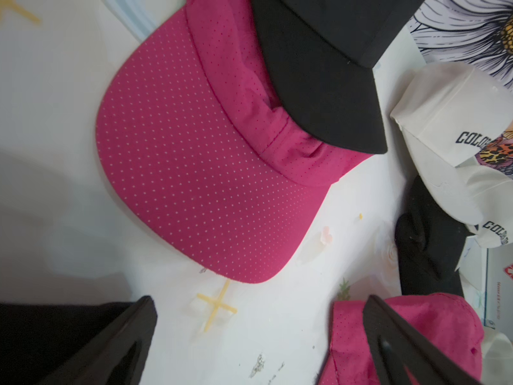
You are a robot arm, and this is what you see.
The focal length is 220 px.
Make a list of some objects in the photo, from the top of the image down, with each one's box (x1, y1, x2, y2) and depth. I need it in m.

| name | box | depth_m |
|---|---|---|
| pink cap | [96, 0, 369, 283] | 0.130 |
| black cap | [252, 0, 423, 154] | 0.178 |
| black cloth | [395, 176, 471, 296] | 0.259 |
| pink cloth | [318, 294, 484, 385] | 0.185 |

